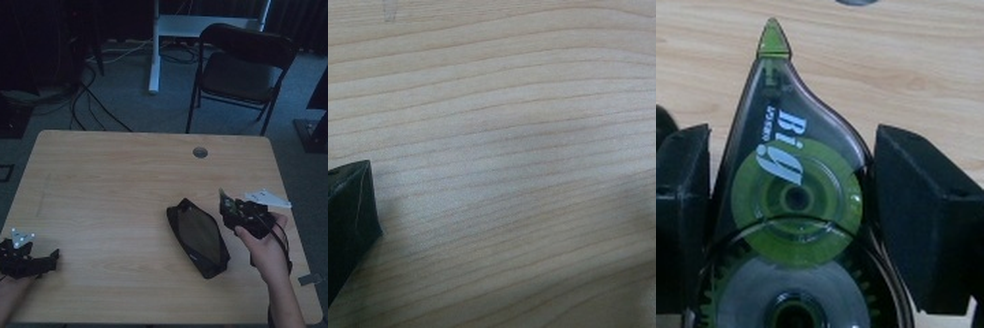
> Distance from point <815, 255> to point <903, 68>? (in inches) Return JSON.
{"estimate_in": 10.1}
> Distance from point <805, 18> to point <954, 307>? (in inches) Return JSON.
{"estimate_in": 12.2}
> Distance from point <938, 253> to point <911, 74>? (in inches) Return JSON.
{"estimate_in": 10.0}
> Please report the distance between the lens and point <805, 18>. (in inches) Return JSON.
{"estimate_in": 13.8}
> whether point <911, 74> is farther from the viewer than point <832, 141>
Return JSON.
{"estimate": true}
